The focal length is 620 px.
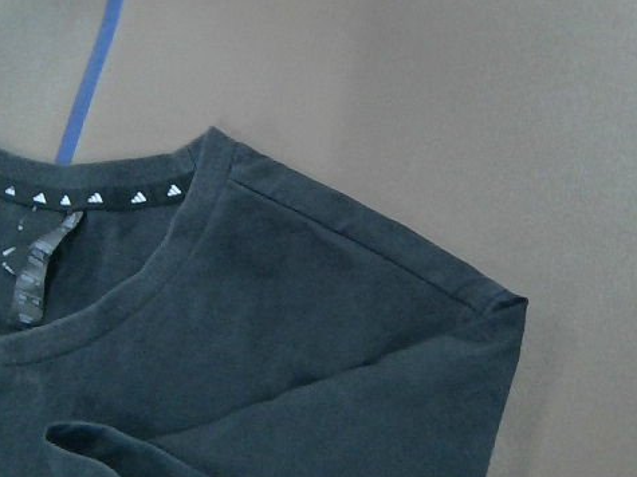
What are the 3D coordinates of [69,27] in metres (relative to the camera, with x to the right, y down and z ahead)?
(-0.135, -0.114, 0.338)

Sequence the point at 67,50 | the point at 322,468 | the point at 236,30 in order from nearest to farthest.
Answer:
the point at 322,468, the point at 236,30, the point at 67,50

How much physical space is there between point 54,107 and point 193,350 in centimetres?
15.8

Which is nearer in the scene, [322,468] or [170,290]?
[322,468]

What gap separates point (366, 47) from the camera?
28.1 cm

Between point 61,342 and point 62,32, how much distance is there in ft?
0.561

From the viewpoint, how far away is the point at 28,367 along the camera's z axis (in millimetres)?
281

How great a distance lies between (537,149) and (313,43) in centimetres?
11.3

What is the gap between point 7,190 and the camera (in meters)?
0.316

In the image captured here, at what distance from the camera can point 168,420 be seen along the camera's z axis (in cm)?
25.7

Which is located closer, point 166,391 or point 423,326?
point 423,326

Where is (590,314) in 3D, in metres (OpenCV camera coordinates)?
(0.099, 0.027, 0.224)

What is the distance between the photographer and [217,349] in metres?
0.260

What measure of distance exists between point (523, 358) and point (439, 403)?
0.035 meters

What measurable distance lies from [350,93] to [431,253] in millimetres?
84

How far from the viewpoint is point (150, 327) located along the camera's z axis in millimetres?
270

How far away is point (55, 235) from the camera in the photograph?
0.952 feet

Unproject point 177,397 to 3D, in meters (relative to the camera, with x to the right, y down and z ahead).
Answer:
(-0.059, 0.067, 0.259)

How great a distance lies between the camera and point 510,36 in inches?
10.31

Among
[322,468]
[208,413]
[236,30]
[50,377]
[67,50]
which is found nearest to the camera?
[322,468]

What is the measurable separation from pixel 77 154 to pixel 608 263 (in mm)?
249

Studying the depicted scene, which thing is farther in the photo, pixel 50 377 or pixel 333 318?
pixel 50 377

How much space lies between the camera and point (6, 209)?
1.031 feet
